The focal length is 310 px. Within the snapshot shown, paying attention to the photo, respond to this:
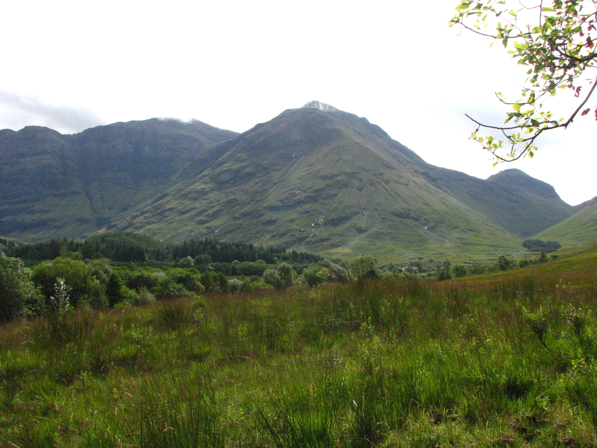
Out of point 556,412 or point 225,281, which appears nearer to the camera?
point 556,412

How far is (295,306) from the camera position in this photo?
10305 millimetres

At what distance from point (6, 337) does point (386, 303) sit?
30.8 feet

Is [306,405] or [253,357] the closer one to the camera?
[306,405]

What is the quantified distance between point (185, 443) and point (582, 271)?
37.3 meters

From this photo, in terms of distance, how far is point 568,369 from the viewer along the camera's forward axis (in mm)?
3867

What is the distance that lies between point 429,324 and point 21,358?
849 centimetres

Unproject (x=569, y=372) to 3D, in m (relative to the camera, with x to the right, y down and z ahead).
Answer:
(3.15, 1.73, 3.66)

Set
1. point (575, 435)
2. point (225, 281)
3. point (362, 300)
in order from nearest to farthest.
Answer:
point (575, 435)
point (362, 300)
point (225, 281)

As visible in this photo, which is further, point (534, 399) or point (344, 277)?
point (344, 277)

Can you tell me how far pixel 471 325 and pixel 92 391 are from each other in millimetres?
6856

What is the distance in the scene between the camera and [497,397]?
351 cm

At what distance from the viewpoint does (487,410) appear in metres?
3.27

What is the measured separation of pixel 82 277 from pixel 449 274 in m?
66.0

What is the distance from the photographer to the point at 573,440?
2559mm

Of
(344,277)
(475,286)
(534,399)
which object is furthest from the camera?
(344,277)

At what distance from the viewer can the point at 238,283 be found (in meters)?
41.1

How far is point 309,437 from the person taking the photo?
2990 mm

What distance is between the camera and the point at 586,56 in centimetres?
418

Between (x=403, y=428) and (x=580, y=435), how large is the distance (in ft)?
4.64

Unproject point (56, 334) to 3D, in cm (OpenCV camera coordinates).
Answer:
(-548, 250, 711)

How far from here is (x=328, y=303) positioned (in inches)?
372

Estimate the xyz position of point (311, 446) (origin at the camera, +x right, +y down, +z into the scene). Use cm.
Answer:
(12, 204, 288)
